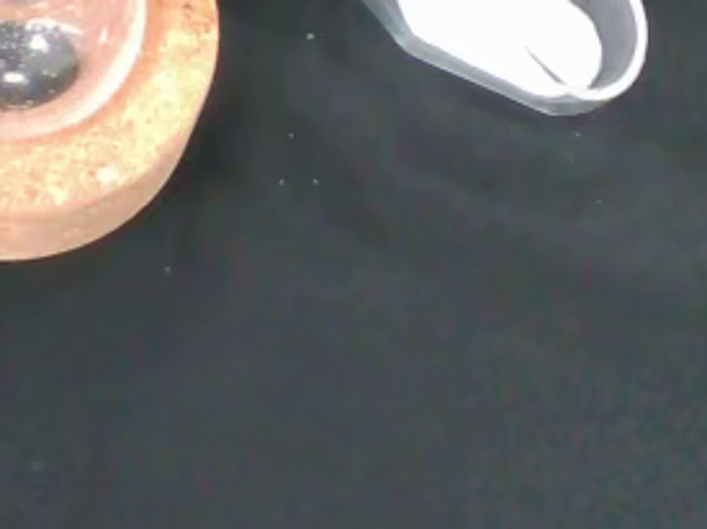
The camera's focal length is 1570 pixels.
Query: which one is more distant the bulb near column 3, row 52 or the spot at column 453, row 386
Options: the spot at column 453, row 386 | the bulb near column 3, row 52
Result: the spot at column 453, row 386
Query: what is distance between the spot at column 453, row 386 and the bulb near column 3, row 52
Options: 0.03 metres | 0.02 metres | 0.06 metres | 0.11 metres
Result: 0.11 metres
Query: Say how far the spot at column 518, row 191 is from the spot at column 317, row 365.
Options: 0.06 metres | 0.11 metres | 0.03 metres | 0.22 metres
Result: 0.06 metres
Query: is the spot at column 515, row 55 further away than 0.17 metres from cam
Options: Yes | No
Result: Yes
